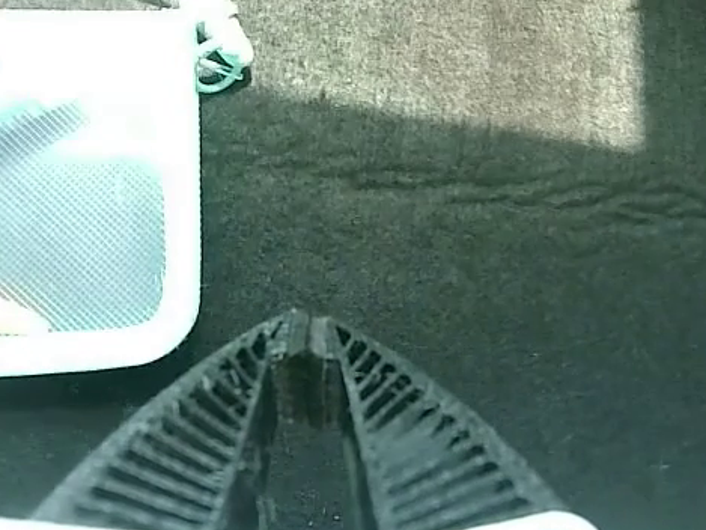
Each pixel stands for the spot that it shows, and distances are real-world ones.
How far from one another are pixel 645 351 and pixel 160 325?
18.7cm

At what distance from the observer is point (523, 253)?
274 mm

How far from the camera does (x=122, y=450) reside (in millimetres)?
95

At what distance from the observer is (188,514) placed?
0.087 metres

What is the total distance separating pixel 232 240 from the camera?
0.263m

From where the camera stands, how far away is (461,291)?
268 mm

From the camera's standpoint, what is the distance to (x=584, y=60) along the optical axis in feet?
0.971

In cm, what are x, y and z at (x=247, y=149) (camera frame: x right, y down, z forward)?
(-4.2, -4.6, 27.2)

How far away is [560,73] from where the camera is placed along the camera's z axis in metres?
0.294

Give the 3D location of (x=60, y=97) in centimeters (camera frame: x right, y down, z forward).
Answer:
(-11.3, -6.5, 26.4)

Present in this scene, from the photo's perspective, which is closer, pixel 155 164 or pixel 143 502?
pixel 143 502

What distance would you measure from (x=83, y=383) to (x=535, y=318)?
0.562ft

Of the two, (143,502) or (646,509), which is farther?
(646,509)

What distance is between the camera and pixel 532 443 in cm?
25.8

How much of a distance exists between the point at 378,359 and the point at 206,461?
3.6 cm

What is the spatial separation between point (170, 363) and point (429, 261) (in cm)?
10.6
